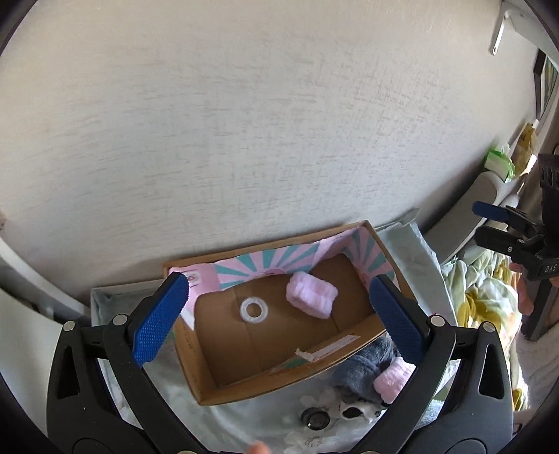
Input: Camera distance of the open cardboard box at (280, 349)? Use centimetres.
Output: 28.2
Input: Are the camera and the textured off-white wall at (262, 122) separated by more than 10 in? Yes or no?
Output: No
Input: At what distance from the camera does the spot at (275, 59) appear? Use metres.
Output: 0.119
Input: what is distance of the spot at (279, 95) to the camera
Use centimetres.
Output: 14.3
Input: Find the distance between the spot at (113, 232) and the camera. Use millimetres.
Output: 177
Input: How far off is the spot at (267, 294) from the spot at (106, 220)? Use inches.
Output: 10.3
